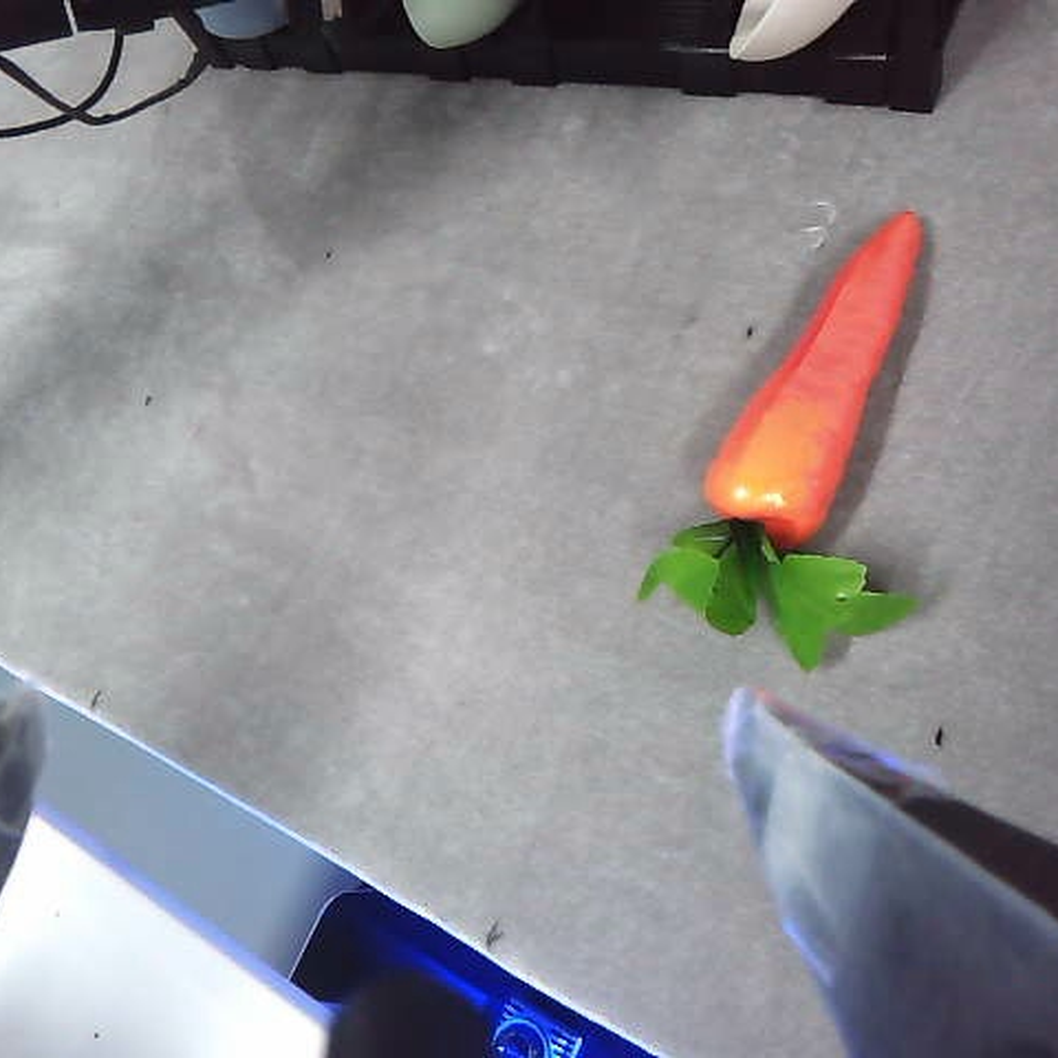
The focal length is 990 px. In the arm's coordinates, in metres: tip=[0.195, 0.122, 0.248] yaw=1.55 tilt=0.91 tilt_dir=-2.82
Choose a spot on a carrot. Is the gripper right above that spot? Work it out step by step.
Carrot: pixel (776, 472)
Spot straight below the gripper: (668, 906)
Offset right in the image: about 0.057 m
Offset up in the image: about 0.130 m
Image right, in the arm's axes = (cos(yaw), sin(yaw)) = (cos(1.55), sin(1.55)) = (0.021, 1.000)
Image up, in the arm's axes = (-sin(yaw), cos(yaw)) = (-1.000, 0.021)
Move = offset right * image right + offset up * image up = 0.057 * (0.021, 1.000) + 0.130 * (-1.000, 0.021) = (-0.129, 0.060) m
Target = tip + move = (0.195, 0.122) + (-0.129, 0.060) = (0.066, 0.182) m
Length of the move = sqrt((-0.129)^2 + 0.060^2) = 0.142 m
Lined up (within 0.02 m)? 0.142 >= 0.02, so no
